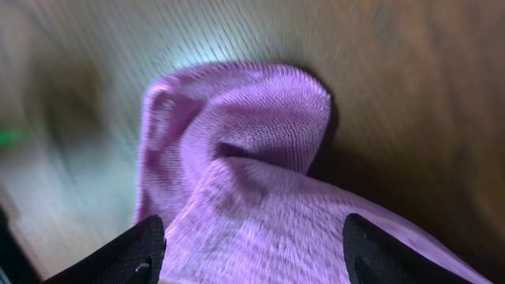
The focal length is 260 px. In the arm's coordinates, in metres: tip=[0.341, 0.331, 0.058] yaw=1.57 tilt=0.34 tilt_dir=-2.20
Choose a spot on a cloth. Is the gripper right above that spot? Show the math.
Cloth: pixel (235, 115)
Spot straight below the gripper: (274, 186)
Offset right in the picture ≈ -0.027 m
Offset up in the picture ≈ 0.035 m
Picture right, in the arm's axes = (cos(yaw), sin(yaw)) = (cos(1.57), sin(1.57)) = (0.001, 1.000)
Picture up, in the arm's axes = (-sin(yaw), cos(yaw)) = (-1.000, 0.001)
Move = offset right × picture right + offset up × picture up = -0.027 × (0.001, 1.000) + 0.035 × (-1.000, 0.001) = (-0.035, -0.027) m
Target = tip + move = (0.341, 0.331) + (-0.035, -0.027) = (0.306, 0.304) m
Length of the move = √((-0.035)² + (-0.027)²) = 0.044 m
Lined up (within 0.02 m)? 0.044 ≥ 0.02, so no
